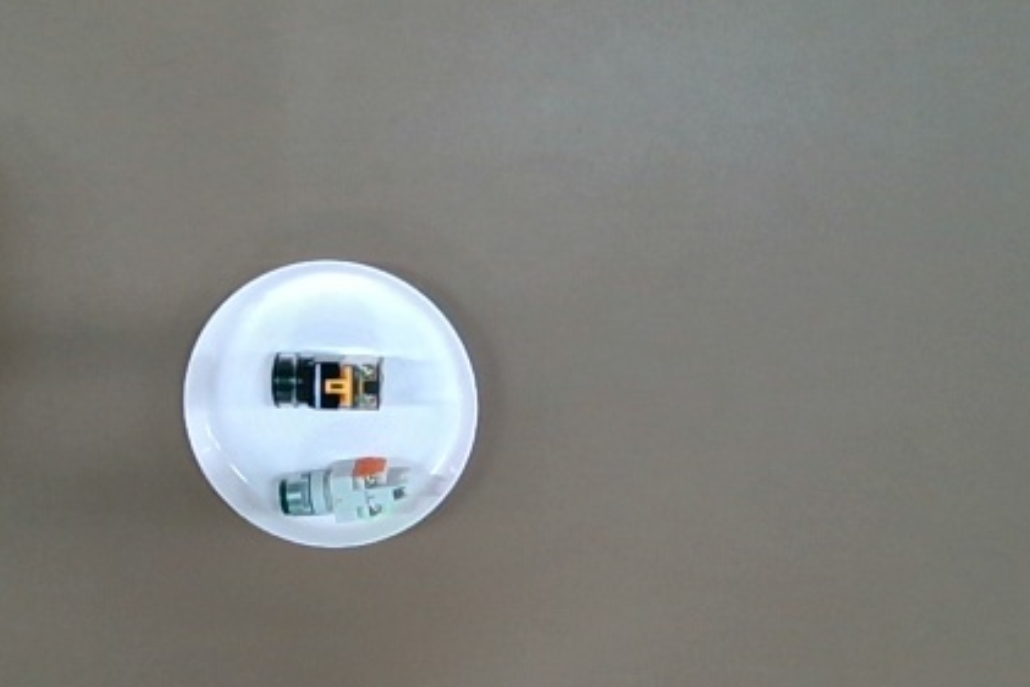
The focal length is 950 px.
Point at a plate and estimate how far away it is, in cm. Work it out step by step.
Location: (321, 309)
Edge pixels: (184, 404), (478, 404)
Apparent size = 478 − 184 = 294 px
True size ≈ 18.6 cm
Distance = focal length × true size / apparent size = 950 × 18.6 / 294 = 60.1 cm
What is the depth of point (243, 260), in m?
0.59
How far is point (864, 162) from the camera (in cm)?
56.7
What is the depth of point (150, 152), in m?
0.58
